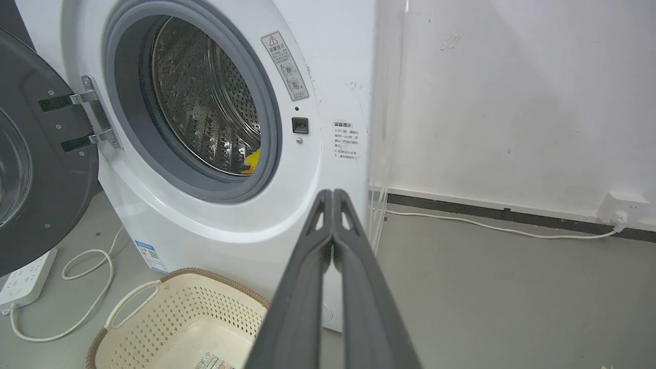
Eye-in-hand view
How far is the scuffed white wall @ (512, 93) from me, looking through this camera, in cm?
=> Approximately 66.4cm
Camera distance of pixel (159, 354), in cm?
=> Approximately 53.3cm
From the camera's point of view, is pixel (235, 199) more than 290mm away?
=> Yep
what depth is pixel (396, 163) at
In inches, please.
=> Approximately 34.7in
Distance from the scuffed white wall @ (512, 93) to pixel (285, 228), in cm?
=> Approximately 70.2cm
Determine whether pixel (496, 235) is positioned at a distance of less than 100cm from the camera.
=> Yep
